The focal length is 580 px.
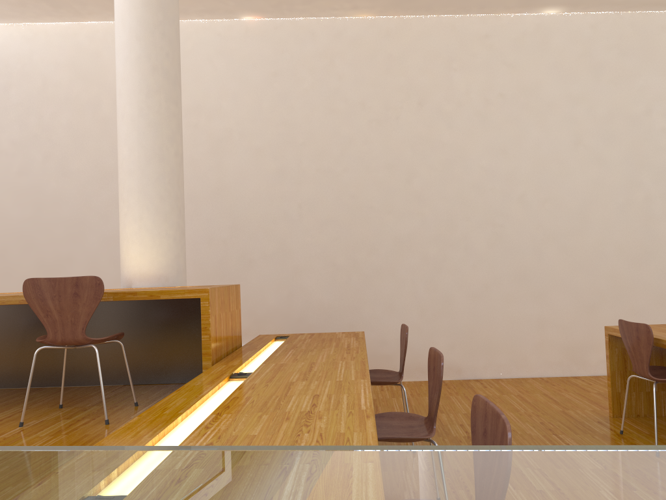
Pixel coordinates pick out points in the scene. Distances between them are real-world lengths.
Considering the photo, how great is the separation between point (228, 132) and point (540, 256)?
10.3 feet

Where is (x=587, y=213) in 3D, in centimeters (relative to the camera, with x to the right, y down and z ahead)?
(236, -34, 534)

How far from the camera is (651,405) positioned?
3.84m

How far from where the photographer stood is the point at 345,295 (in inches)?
213

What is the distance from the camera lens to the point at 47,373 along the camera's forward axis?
3661 millimetres

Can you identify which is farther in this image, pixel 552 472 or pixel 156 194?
pixel 156 194

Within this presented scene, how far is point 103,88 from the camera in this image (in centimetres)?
557

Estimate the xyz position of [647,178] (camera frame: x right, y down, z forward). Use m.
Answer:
(2.90, -0.66, 5.33)

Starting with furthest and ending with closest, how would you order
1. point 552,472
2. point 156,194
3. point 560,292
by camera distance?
point 560,292
point 156,194
point 552,472

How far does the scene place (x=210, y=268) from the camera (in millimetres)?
5465

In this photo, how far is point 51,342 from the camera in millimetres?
2753

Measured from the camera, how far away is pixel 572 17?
5407 mm

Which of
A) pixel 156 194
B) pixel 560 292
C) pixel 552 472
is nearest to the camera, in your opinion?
pixel 552 472

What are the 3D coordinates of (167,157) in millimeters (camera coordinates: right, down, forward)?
(-1094, -608, 3812)

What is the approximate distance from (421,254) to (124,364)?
2844mm

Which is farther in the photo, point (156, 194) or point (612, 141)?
point (612, 141)

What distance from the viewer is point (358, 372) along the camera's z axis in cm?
248

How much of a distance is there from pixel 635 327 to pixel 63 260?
4.86m

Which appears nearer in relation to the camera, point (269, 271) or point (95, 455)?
point (95, 455)

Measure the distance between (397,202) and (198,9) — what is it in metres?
2.56

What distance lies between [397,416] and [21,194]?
4642 mm

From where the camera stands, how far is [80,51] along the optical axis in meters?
5.59

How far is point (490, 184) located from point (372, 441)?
428 cm
